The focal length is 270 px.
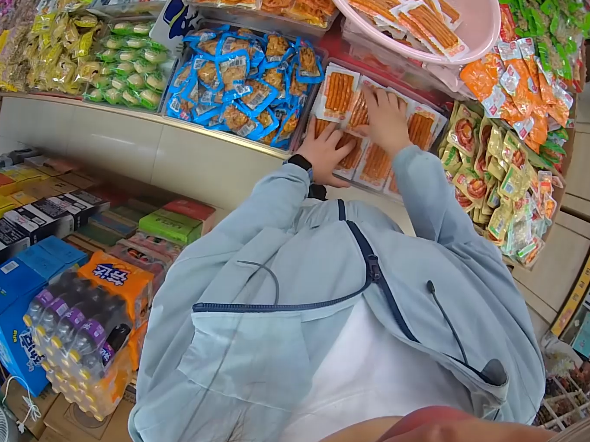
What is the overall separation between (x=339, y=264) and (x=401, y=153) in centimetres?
30.5

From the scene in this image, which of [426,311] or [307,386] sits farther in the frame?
[426,311]

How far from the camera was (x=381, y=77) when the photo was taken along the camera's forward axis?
0.514m

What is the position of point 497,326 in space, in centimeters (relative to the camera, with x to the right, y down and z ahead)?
(20.0, 10.1, 19.1)

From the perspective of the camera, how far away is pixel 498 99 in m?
0.394

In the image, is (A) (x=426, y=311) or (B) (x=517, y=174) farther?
(B) (x=517, y=174)

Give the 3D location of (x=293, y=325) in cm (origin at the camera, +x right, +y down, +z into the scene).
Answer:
(-0.1, 7.3, 17.7)

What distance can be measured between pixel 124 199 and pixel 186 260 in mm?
1239

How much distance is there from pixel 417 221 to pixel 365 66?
36.5cm

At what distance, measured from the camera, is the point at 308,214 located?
0.483 metres

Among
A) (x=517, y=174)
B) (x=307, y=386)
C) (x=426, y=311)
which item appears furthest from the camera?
(x=517, y=174)

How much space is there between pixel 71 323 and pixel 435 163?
0.854m

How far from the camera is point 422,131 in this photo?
1.761 ft

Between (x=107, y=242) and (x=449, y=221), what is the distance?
1.056 m

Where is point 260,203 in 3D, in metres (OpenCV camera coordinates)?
(-0.052, -0.027, 0.401)

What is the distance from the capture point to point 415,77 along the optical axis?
1.563 ft

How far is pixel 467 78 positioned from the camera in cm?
38.1

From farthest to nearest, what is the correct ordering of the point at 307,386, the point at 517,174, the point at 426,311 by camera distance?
the point at 517,174, the point at 426,311, the point at 307,386

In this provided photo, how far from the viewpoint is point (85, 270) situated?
0.611 metres

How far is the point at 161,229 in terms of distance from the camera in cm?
102.8

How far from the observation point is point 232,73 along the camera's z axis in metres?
0.447

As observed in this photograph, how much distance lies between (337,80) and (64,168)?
1.769 metres
